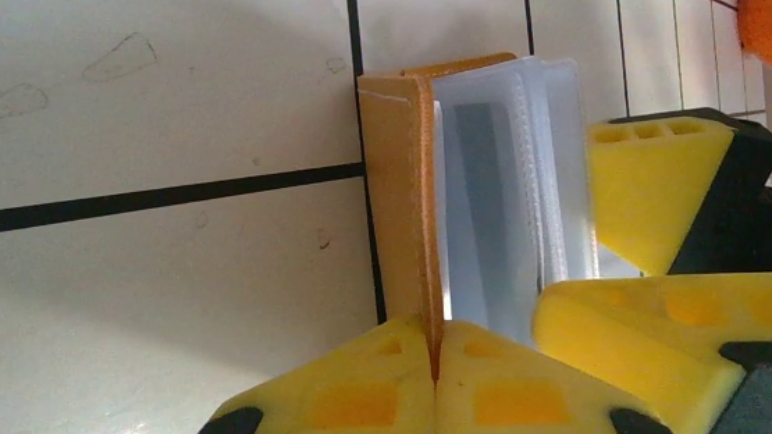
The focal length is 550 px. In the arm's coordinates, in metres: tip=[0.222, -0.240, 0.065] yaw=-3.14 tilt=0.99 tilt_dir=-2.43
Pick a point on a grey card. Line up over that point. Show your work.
Grey card: pixel (484, 189)
Going straight down, the gripper lands at: (246, 310)
Error right in the picture ≈ 0.023 m
Error up in the picture ≈ 0.028 m
Picture right, in the arm's axes = (cos(yaw), sin(yaw)) = (cos(-3.14), sin(-3.14)) = (-1.000, -0.002)
Picture up, in the arm's axes = (-sin(yaw), cos(yaw)) = (0.002, -1.000)
Move = error right * picture right + error up * picture up = 0.023 * (-1.000, -0.002) + 0.028 * (0.002, -1.000) = (-0.023, -0.028) m
New position = tip + move = (0.222, -0.240) + (-0.023, -0.028) = (0.199, -0.268) m
Length of the move = sqrt((-0.023)^2 + (-0.028)^2) = 0.036 m
Lined up already (within 0.02 m)? 0.036 >= 0.02, so no
